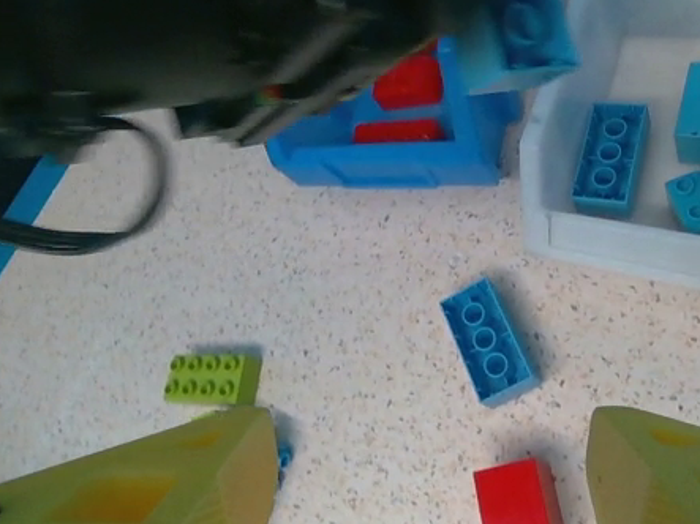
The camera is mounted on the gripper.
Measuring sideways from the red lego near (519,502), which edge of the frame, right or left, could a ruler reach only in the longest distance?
Left
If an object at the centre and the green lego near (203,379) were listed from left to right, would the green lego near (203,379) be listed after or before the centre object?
Before
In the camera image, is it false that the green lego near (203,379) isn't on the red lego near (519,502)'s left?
Yes
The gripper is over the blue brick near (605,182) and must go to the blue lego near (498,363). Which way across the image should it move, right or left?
Left
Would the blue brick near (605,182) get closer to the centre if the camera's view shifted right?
Yes
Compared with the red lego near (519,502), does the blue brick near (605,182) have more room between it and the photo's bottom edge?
Yes
